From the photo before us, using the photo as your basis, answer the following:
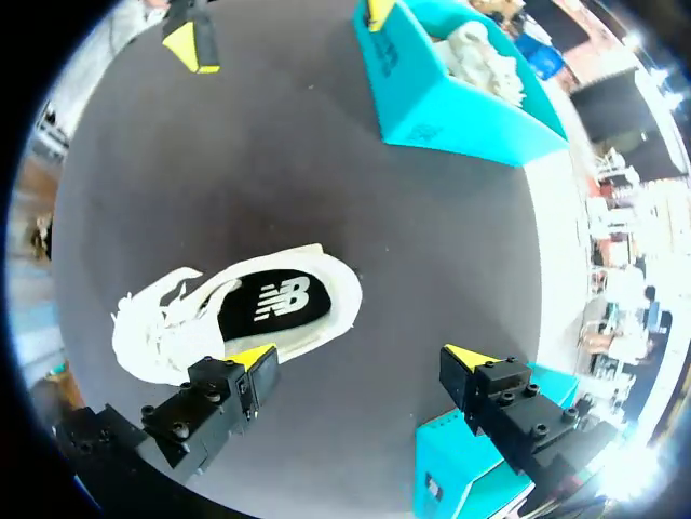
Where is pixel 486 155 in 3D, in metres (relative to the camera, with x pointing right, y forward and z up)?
(0.206, 0.300, 0.182)

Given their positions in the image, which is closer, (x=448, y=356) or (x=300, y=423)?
(x=448, y=356)

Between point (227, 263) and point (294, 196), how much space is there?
0.340 feet

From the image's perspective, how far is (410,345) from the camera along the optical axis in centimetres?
27.4

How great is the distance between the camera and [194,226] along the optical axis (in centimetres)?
20.2

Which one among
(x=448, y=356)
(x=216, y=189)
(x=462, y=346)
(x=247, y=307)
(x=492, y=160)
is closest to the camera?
(x=448, y=356)

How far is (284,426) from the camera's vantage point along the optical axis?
0.23 metres

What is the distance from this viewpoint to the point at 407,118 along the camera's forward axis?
207mm

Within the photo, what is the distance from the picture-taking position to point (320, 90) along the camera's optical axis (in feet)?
0.79

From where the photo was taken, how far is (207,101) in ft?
0.64

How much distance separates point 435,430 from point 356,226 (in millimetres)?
313

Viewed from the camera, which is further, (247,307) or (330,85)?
(330,85)

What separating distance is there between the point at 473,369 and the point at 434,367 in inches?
9.43

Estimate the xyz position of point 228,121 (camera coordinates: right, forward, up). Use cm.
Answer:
(-16.8, 20.9, 18.3)

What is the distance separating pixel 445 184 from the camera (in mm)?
292

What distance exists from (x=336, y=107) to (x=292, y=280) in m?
0.23

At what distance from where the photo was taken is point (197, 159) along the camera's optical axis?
199 millimetres
